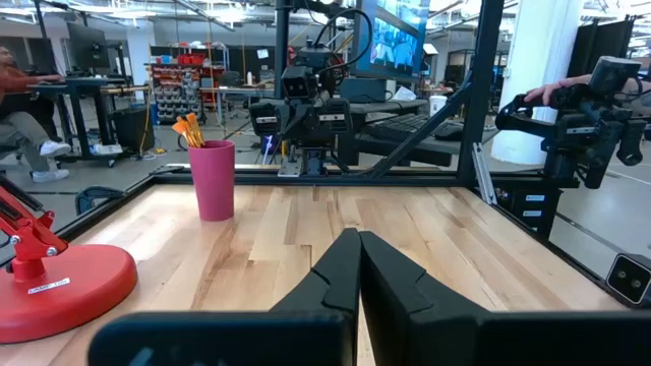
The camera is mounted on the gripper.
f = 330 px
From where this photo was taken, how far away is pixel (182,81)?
Estimated at 3.54 metres.
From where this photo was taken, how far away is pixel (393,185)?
Estimated at 0.58 metres.
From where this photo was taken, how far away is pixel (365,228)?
Estimated at 0.44 metres.
